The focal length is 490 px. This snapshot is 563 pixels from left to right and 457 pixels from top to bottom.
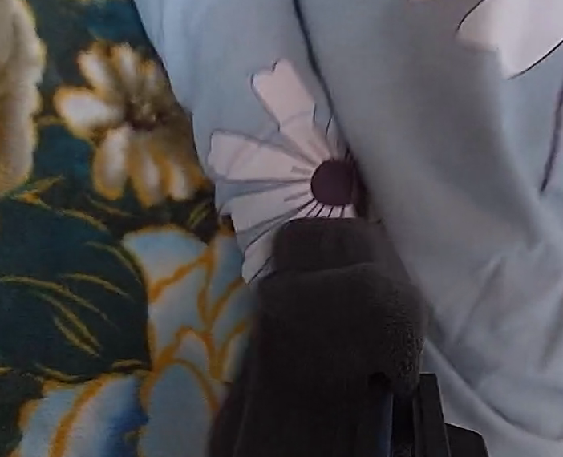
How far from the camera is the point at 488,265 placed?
0.556 feet

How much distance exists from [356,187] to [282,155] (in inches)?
1.23

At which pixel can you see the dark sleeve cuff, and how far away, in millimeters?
(338, 324), 119 millimeters

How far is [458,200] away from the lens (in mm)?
172

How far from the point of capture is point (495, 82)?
15.8 centimetres

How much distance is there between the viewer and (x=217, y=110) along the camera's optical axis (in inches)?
7.75

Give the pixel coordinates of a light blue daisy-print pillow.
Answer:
[508, 91]

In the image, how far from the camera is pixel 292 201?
0.190 meters

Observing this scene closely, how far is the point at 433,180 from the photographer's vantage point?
0.174 m

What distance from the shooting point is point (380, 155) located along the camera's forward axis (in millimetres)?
180

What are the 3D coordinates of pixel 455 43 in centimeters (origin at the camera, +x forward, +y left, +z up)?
(16.2, -6.0, 6.8)

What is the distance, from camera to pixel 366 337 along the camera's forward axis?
116mm

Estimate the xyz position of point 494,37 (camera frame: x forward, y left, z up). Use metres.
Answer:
(0.156, -0.073, 0.070)
